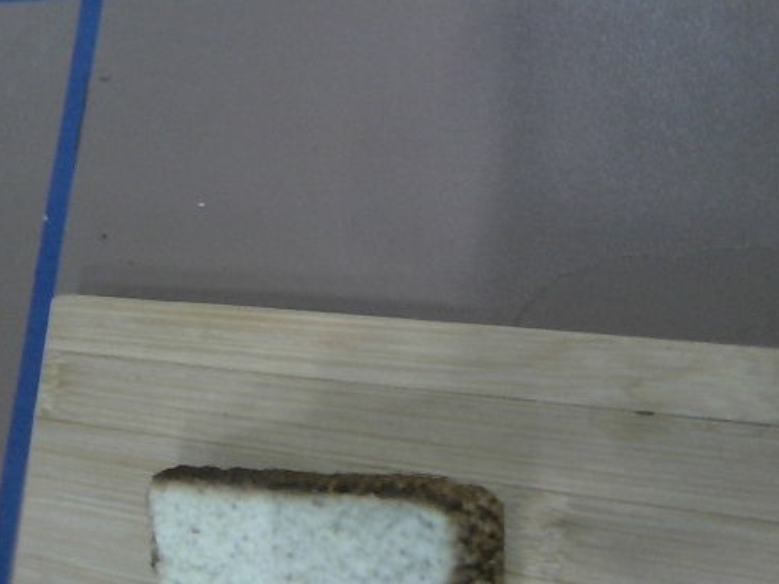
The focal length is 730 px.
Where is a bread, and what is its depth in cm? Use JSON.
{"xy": [280, 564], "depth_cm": 16.7}
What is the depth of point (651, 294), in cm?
21.0
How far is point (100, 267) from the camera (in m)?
0.27
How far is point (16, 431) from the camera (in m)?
0.27
